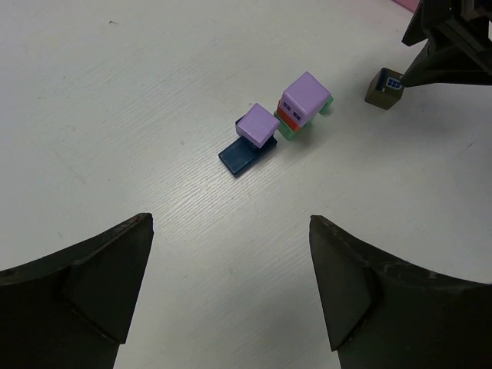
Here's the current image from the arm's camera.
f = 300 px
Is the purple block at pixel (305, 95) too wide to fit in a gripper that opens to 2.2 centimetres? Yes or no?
yes
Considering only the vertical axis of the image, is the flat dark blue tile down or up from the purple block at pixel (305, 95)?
down
